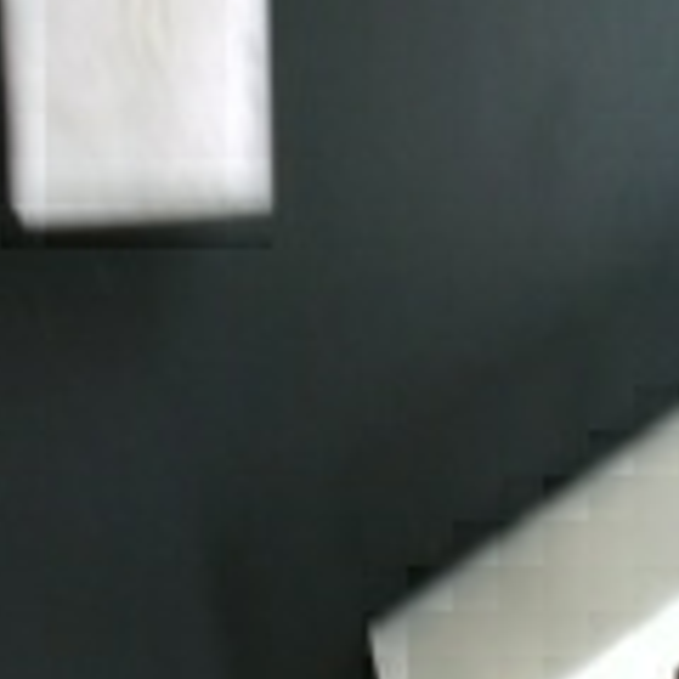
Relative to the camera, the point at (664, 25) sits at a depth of 0.15 m.
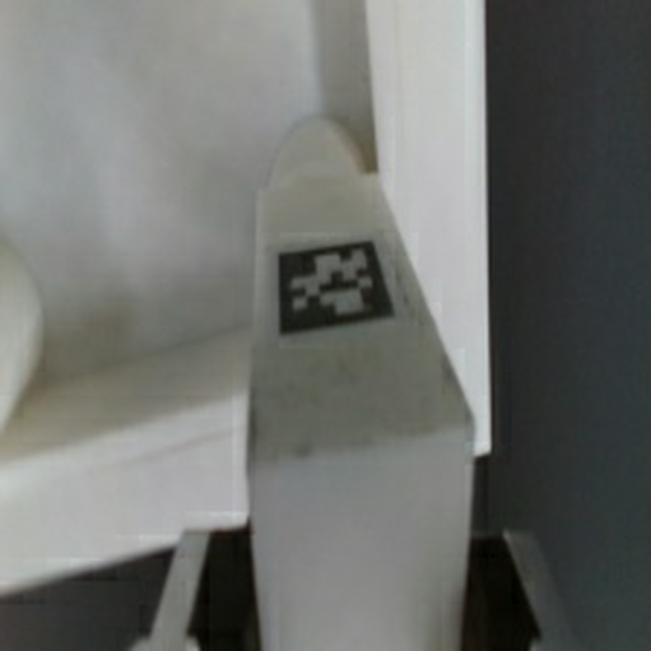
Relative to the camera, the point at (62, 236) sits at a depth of 0.15 m.
